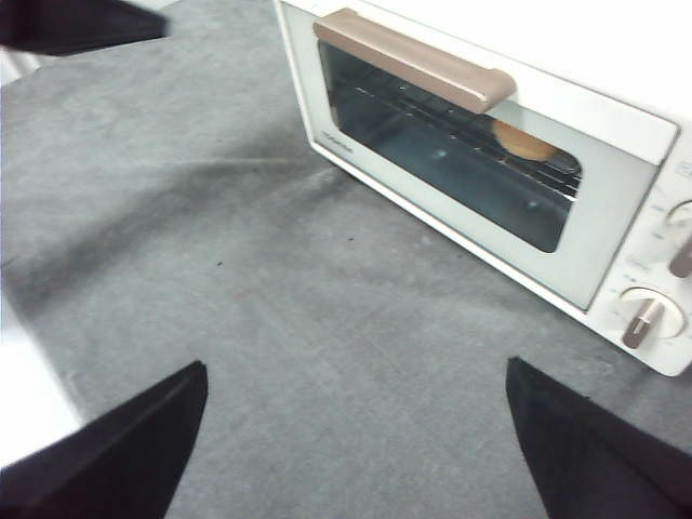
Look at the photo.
### Is the gap between the fingertips and the handle at x=474, y=87 smaller than 30 cm? Reply YES or NO.
YES.

### L/R offset to the cream-white oven at x=580, y=240 from the tips (centimetres)? A rough figure will do. Reply in plain English.
Roughly 14 cm right.

### How far is it, along the gripper's heading, from the fingertips to the cream-white oven at x=580, y=240 (centimetres)? A rough figure will do. Reply in plain English.
The cream-white oven at x=580, y=240 is 18 cm ahead.

